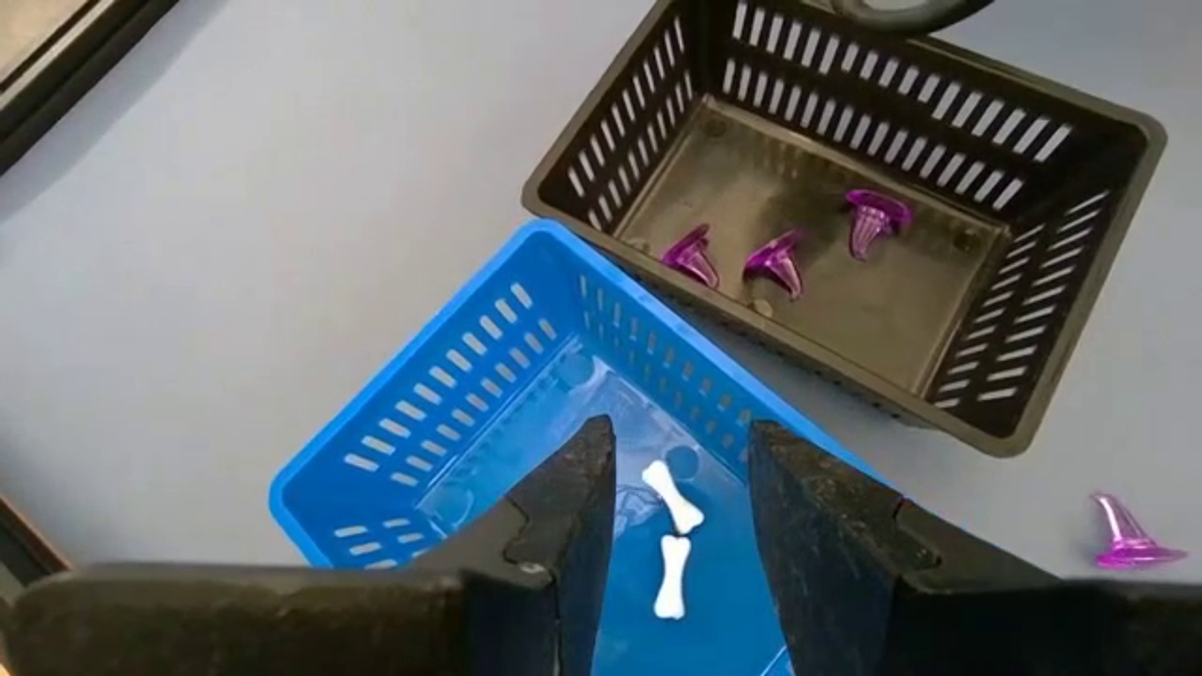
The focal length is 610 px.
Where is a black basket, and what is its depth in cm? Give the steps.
Position in the image: (1052, 282)
Endpoints: (601, 75), (1095, 299)
Size in pixels = sqrt((1095 - 601)**2 + (299 - 75)**2) = 542 px
Actual size ~ 15.4 cm
Distance = focal length * actual size / size in pixels = 610 * 15.4 / 542 = 17.3 cm
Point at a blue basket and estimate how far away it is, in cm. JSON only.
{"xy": [440, 444], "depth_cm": 20.6}
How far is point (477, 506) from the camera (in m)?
0.211
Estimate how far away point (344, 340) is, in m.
0.239
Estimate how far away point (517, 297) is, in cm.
19.0
